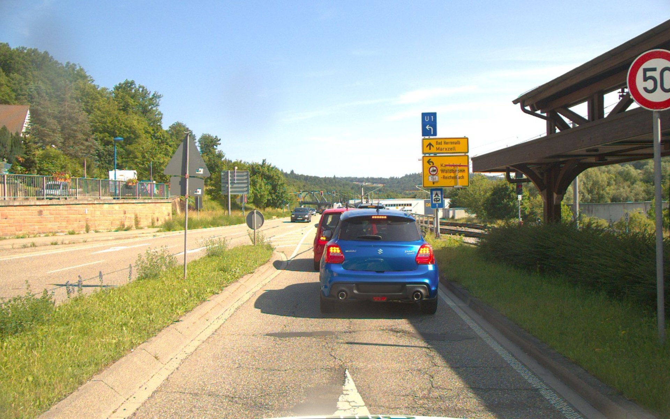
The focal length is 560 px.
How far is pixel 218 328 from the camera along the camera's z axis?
7200 mm

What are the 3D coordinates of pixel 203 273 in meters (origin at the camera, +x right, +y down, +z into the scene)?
(-2.60, 1.22, 10.69)

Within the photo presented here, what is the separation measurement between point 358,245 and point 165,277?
4.31m

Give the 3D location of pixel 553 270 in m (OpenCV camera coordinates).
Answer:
(4.18, 1.21, 11.05)

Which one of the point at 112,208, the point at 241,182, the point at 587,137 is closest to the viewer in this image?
the point at 587,137

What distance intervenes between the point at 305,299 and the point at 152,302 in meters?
2.70

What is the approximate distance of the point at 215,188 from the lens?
67.8 meters

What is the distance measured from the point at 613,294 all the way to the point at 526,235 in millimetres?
3496

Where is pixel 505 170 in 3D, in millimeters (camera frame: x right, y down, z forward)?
(5081, -1040, 17367)

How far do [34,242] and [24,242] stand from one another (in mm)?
490

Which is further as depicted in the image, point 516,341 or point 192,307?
point 192,307

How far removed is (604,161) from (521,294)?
8129 millimetres

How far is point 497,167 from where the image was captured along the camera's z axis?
15496 mm

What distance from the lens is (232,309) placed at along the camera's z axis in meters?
8.53

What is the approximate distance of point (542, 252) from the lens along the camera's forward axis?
1119cm

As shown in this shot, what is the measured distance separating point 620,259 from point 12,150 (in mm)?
67057

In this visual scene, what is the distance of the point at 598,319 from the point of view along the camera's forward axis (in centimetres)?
683

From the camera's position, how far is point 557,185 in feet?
50.5

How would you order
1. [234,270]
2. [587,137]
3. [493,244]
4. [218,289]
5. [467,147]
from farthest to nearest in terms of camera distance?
[467,147] → [493,244] → [234,270] → [587,137] → [218,289]

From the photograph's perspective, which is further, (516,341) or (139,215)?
(139,215)

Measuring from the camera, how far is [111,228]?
98.5ft

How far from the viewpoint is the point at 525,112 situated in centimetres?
1535

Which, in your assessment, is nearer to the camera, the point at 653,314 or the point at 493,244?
the point at 653,314
